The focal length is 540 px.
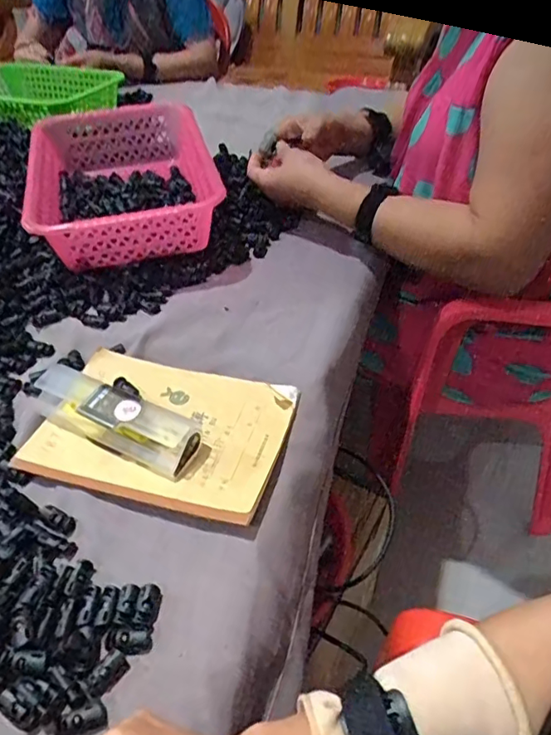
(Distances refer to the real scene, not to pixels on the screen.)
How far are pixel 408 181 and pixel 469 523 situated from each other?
61.5cm

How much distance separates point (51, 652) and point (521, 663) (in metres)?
0.275

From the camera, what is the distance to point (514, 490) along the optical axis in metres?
1.066

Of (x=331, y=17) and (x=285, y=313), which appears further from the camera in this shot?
(x=331, y=17)

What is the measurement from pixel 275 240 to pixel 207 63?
29.30 inches

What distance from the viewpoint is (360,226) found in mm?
611

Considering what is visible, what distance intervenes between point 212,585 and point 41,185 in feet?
1.660

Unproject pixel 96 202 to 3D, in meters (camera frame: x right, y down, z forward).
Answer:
(-0.218, -0.201, 0.656)

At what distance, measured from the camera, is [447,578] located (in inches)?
37.32

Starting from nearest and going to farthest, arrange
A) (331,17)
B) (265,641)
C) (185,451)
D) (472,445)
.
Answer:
1. (265,641)
2. (185,451)
3. (472,445)
4. (331,17)

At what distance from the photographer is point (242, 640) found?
350mm

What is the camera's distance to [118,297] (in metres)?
0.579

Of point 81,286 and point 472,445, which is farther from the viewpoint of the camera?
point 472,445

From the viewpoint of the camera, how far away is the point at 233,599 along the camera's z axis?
37.1cm

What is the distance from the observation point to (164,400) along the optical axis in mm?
495

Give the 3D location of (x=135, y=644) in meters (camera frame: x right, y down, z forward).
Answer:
(-0.088, 0.175, 0.340)

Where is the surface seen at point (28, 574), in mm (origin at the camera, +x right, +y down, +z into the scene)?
(-168, 141, 367)

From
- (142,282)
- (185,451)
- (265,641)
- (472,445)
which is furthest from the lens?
(472,445)

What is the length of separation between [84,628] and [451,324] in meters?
0.541

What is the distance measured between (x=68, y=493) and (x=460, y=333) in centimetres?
51.1

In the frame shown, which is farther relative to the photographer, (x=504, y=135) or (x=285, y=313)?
(x=285, y=313)

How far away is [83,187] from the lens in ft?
2.277

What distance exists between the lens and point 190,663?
34.1 cm
